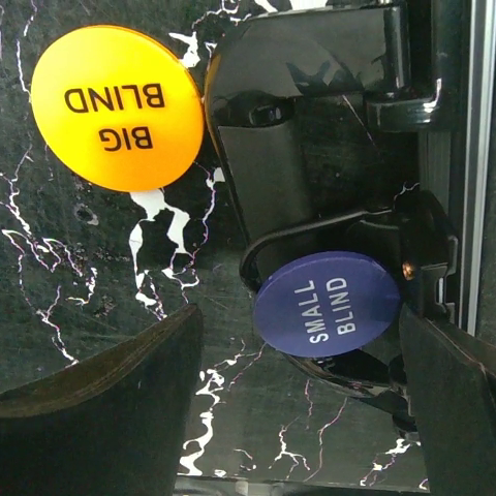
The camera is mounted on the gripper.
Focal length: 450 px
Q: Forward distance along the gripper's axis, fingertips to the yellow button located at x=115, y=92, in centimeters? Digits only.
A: 3.5
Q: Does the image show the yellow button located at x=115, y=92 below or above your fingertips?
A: above
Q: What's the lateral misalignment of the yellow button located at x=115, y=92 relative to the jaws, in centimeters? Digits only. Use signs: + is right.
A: -4.7
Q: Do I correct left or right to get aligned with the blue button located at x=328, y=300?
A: right
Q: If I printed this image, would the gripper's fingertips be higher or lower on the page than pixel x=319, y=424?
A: higher
